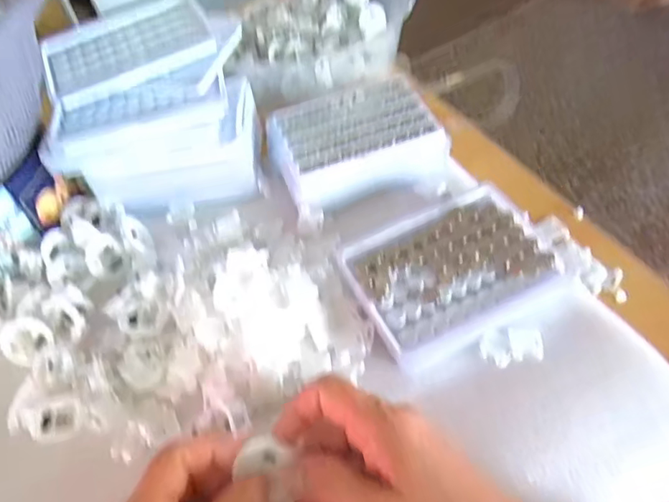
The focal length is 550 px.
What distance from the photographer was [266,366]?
1.145ft

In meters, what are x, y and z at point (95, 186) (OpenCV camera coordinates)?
(-0.189, -0.051, 0.433)

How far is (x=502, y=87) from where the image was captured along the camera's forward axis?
1.642 m

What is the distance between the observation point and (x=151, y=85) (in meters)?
0.418

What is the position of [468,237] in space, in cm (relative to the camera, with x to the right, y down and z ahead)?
(9.2, -0.9, 37.9)

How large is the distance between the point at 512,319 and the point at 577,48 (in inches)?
67.19

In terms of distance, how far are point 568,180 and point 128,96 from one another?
1260 millimetres

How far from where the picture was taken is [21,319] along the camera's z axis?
0.382 metres

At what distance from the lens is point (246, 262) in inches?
15.01

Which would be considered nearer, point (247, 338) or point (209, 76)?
point (247, 338)

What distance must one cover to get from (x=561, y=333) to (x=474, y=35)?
1.813 m

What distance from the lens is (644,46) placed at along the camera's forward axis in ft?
5.750

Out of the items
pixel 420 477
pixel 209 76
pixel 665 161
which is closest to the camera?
pixel 420 477

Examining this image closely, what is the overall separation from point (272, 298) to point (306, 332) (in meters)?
0.032

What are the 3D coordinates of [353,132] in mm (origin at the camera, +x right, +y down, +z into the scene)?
(15, -96, 444)

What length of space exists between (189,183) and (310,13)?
0.850ft

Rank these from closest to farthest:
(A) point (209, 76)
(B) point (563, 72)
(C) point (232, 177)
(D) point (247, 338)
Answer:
1. (D) point (247, 338)
2. (A) point (209, 76)
3. (C) point (232, 177)
4. (B) point (563, 72)

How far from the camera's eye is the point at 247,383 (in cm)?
34.9

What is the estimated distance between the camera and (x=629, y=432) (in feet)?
1.076

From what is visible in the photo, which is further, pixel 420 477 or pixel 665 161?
pixel 665 161

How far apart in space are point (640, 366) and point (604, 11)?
6.084 feet

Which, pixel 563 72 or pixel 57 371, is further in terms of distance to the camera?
pixel 563 72

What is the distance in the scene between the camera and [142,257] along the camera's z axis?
1.349 ft
